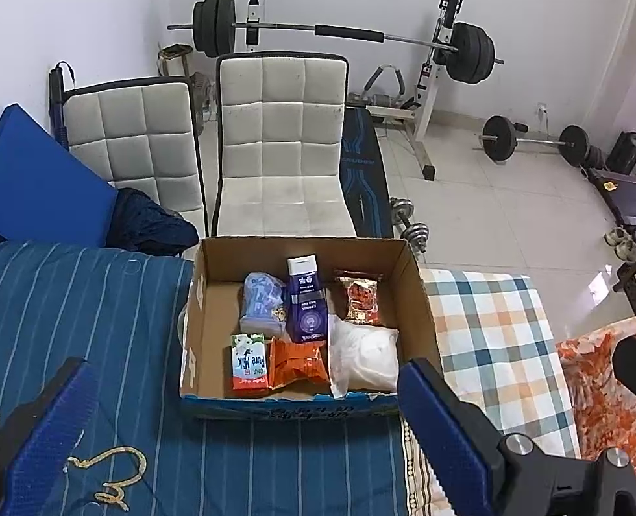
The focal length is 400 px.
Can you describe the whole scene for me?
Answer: An open cardboard box holding several packaged items sits on a surface covered with blue striped and checked cloths. Behind it are two pale padded seats with dark edges, and workout equipment stands on a tiled floor near white walls. Parts of a gripper show at the bottom corners.
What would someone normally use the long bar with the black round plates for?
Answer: Lifting weights for exercise
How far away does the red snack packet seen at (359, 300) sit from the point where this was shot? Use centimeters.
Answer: 64.2
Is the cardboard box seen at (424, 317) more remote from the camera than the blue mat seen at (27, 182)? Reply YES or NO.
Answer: NO
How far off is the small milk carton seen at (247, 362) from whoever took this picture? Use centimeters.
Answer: 55.2
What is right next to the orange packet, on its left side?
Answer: A small milk carton stands just to the left of the orange packet.
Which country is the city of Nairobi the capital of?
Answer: Nairobi is the capital of Kenya.
